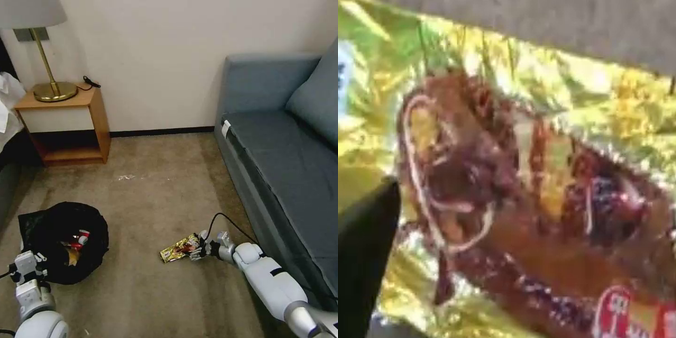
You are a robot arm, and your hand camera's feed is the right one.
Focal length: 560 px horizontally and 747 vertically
1. Tell me how far into the scene the gold snack wrapper @ [555, 228] sits, measured from the camera.
About 14.9 cm
2. Range to the spot at [472, 114]?
About 16.7 cm
3. Tell me if the spot at [596, 92] is nearer to the camera than 10 cm.
No
4. Tell me: the spot at [493, 330] or the spot at [384, 227], which is nearer the camera?
The spot at [384, 227]
5. Estimate depth: the spot at [623, 244].
About 14.3 cm
6. Tell me the distance from the viewpoint to the spot at [629, 111].
About 15.3 cm
